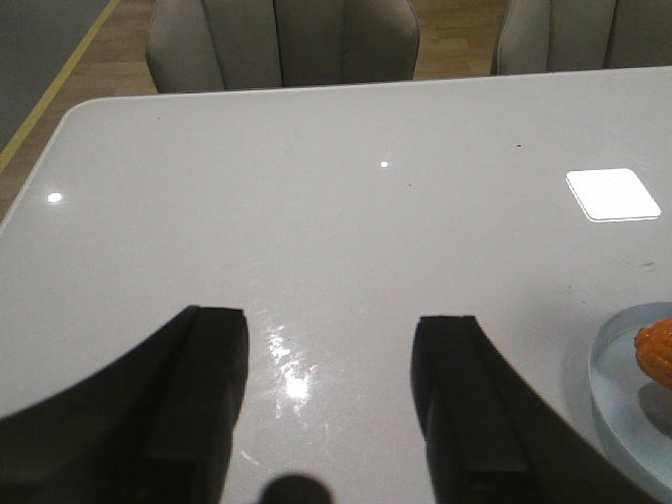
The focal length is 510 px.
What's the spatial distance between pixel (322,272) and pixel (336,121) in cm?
28.3 cm
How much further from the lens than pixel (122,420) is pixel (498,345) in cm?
38.6 cm
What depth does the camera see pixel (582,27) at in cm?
93.6 cm
